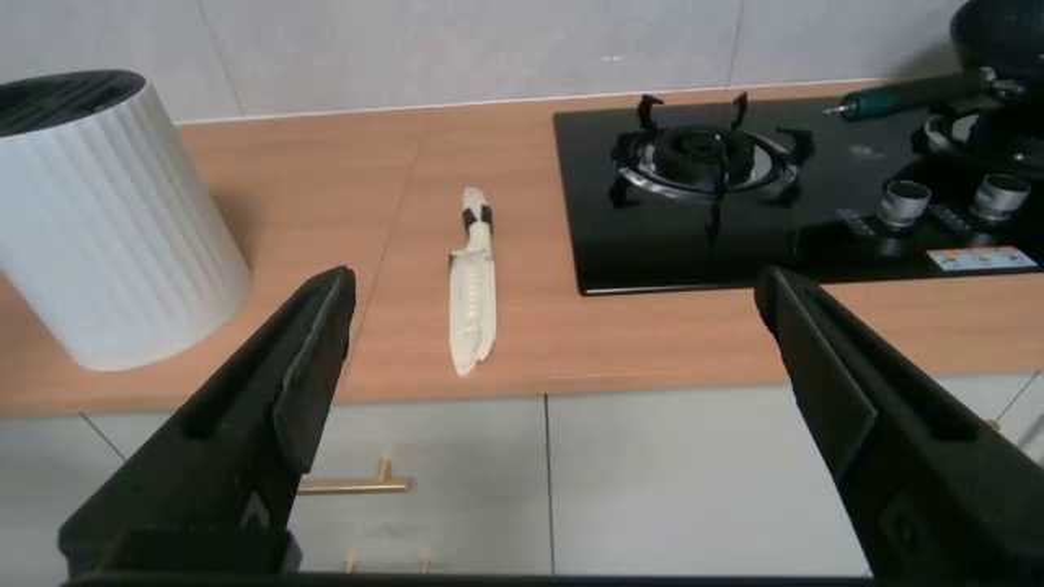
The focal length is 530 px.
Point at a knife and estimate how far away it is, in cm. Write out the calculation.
Location: (473, 294)
Opposite edges: (449, 282), (495, 282)
Size in the image = 495 - 449 = 46 px
True size ~ 3.9 cm
Distance from the camera = focal length * true size / size in the image = 530 * 3.9 / 46 = 44.9 cm
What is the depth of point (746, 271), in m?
0.46
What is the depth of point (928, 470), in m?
0.07
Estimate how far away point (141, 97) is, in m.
0.38
